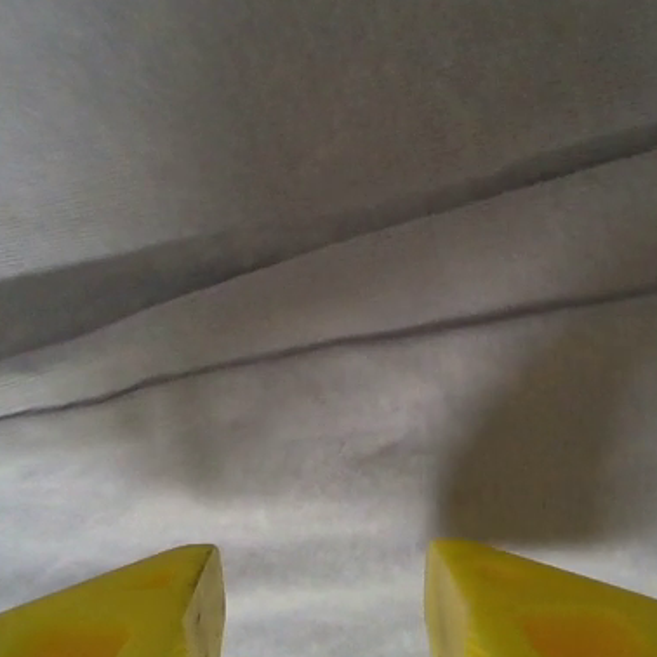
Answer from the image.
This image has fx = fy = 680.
Q: Is the tool tip left of the fabric @ [525, 153]?
A: Yes.
Q: Compute the depth of the fabric @ [525, 153] in camera coordinates.
A: Approximately 0.077 m.
